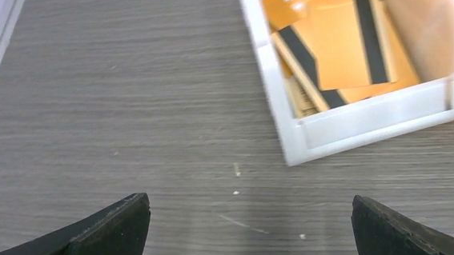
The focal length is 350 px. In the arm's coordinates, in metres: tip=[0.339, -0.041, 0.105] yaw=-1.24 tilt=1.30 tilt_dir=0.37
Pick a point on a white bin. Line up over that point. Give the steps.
White bin: pixel (431, 5)
Spot straight below the gripper: (271, 244)
Offset right in the picture: about 0.108 m
Offset up in the picture: about 0.127 m
Picture right, in the arm's axes = (cos(yaw), sin(yaw)) = (cos(-1.24), sin(-1.24)) = (0.325, -0.946)
Picture up, in the arm's axes = (-sin(yaw), cos(yaw)) = (0.946, 0.325)
Move = offset right * picture right + offset up * picture up = 0.108 * (0.325, -0.946) + 0.127 * (0.946, 0.325) = (0.155, -0.061) m
Goal = tip + move = (0.339, -0.041) + (0.155, -0.061) = (0.494, -0.102) m
Length of the move = sqrt(0.155^2 + (-0.061)^2) = 0.167 m
Already lined up (within 0.02 m)? 0.167 >= 0.02, so no
